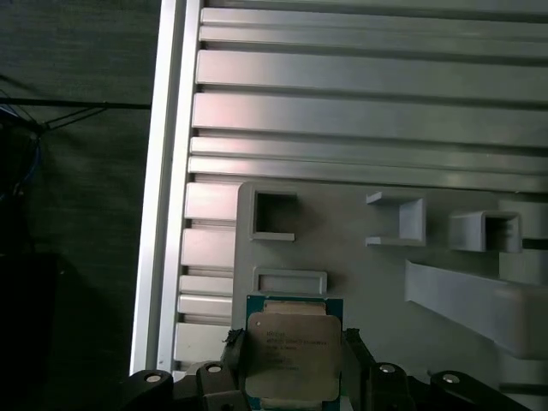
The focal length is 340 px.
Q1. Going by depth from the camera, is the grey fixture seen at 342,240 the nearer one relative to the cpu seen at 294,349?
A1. no

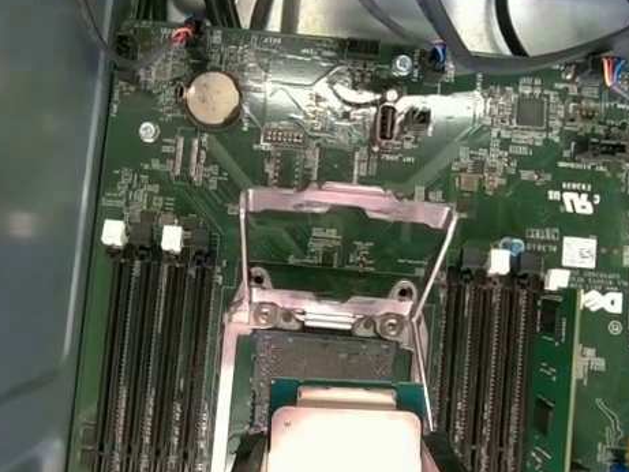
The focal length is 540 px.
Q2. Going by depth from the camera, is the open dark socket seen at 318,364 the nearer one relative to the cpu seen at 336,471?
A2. no

